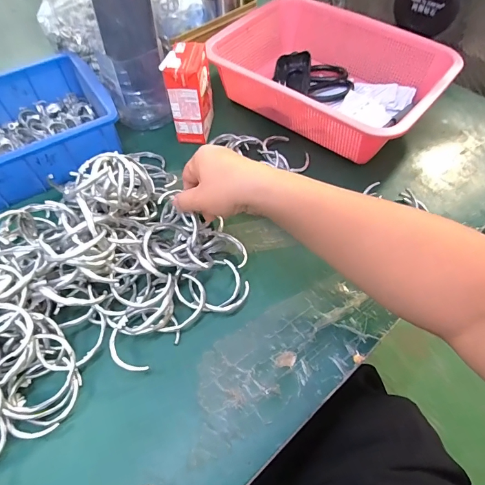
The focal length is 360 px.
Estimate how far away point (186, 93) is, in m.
0.454
